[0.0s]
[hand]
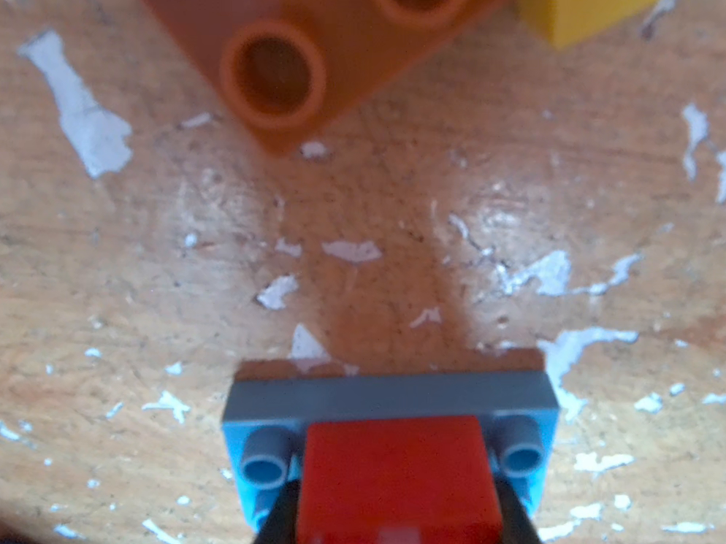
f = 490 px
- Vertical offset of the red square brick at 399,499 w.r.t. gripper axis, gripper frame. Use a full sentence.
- For the arm to point straight at the red square brick at 399,499, its up/down shift in the gripper's own frame is 1.6 centimeters up.
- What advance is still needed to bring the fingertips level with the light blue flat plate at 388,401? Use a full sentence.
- Counting only the direction the gripper points, the light blue flat plate at 388,401 is ahead of the jaw tips by 0.7 centimeters.
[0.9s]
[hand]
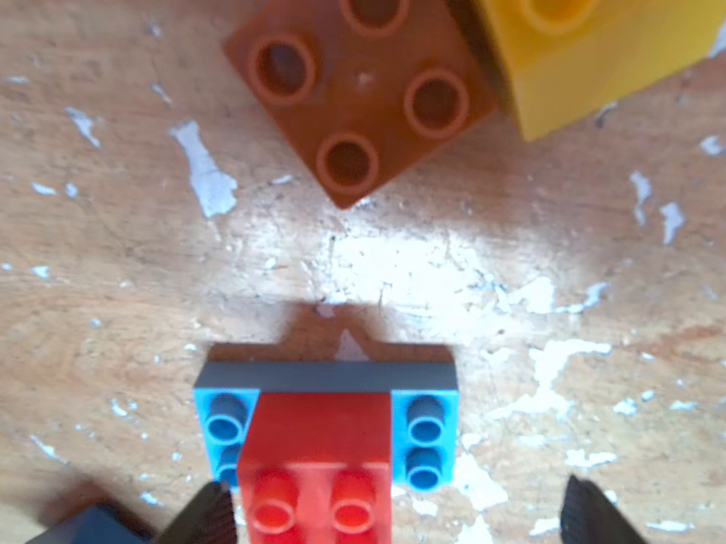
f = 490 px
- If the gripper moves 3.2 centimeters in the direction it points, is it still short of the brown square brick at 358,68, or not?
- no
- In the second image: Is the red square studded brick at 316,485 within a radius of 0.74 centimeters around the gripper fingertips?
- no
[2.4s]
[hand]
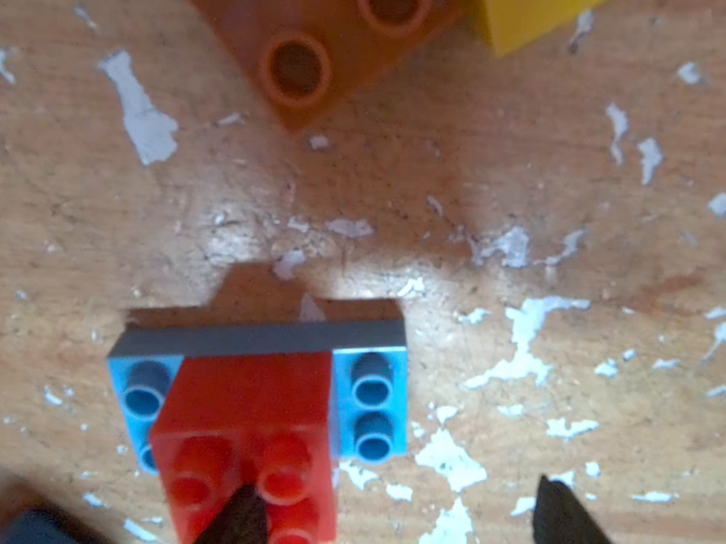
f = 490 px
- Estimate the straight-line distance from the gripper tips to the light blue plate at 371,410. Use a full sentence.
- From the fingertips, the distance to the light blue plate at 371,410 comes to 1.7 centimeters.
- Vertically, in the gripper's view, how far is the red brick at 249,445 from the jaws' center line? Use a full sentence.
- The gripper's vertical error to the red brick at 249,445, expressed in its own frame, is 1.4 centimeters up.
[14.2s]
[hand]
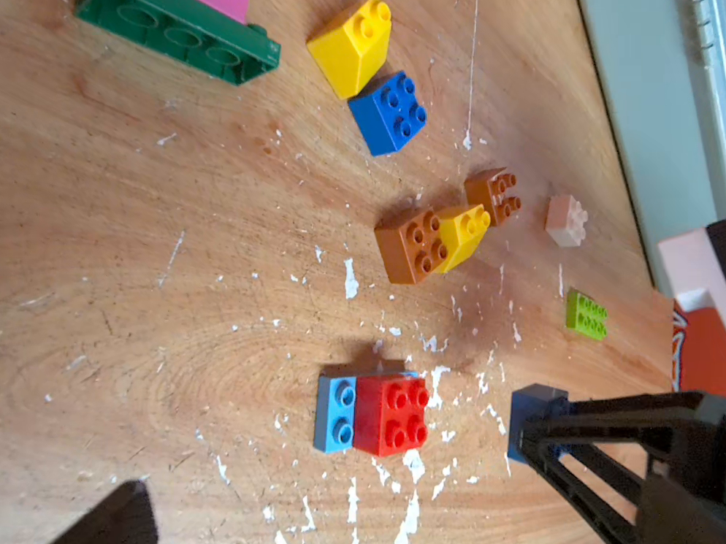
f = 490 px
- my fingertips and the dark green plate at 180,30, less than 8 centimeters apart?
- no
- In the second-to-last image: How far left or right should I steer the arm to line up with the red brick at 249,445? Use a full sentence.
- Measured sideways from the fingers, the position of the red brick at 249,445 is 2.6 centimeters to the left.
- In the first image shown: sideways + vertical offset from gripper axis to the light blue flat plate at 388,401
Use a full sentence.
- The gripper is lined up with the light blue flat plate at 388,401 once it moves 0.0 centimeters to the left and 1.8 centimeters up.
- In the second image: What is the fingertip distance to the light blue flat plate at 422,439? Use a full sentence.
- The straight-line distance between the gripper tips and the light blue flat plate at 422,439 is 2.3 centimeters.
